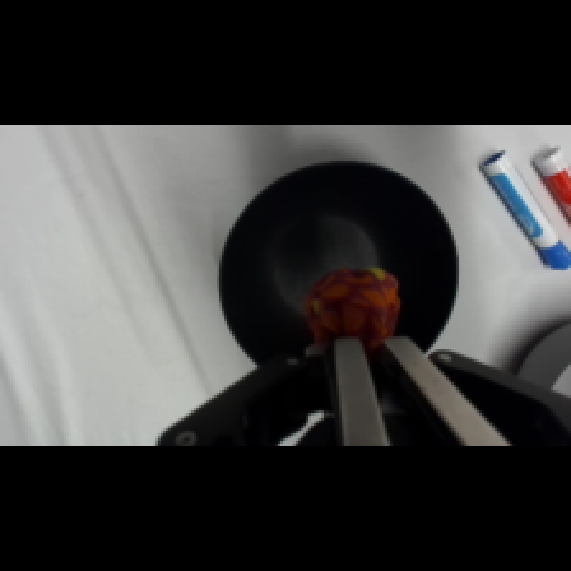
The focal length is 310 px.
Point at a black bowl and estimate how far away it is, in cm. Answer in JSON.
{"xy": [317, 220], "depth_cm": 26.8}
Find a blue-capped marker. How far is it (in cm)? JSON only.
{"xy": [500, 172], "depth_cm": 25.0}
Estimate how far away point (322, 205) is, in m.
0.26
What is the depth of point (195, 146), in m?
0.25
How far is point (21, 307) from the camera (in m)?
0.28
